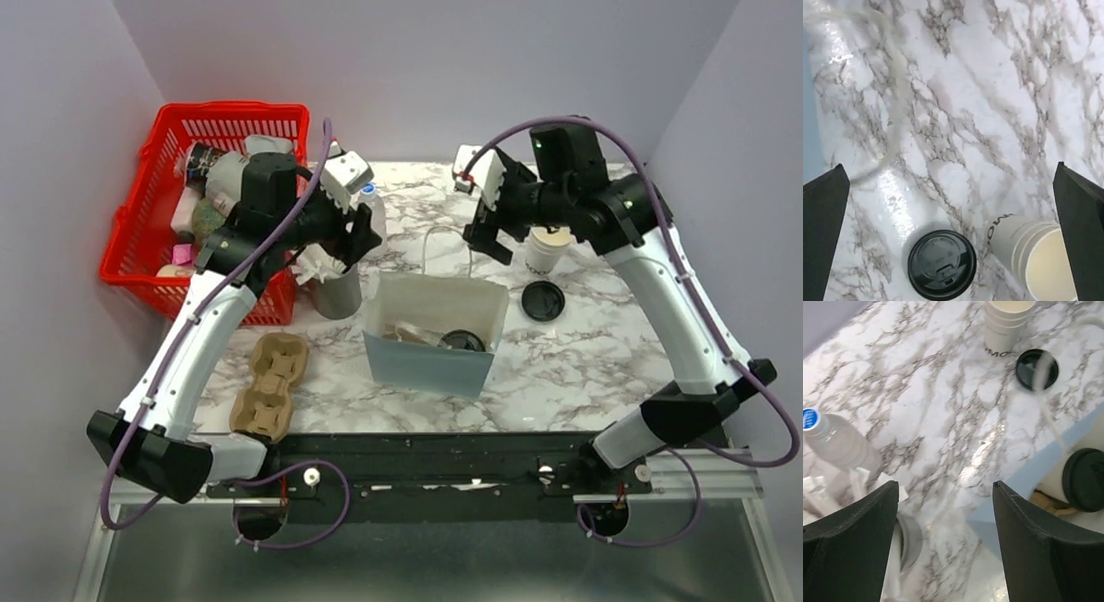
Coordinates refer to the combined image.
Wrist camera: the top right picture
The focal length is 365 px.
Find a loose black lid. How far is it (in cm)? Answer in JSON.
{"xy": [941, 264], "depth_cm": 48.9}
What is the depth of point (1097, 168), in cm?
59.2
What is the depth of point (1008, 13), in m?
0.53
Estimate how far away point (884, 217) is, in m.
0.47
